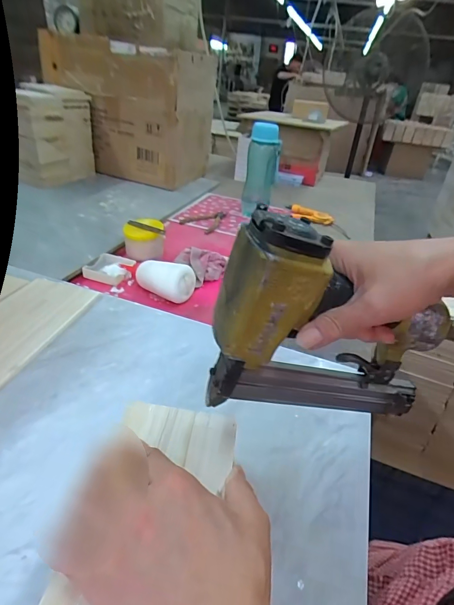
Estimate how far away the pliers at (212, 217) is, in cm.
96.8
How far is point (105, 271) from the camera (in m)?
0.678
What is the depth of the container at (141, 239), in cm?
75.7
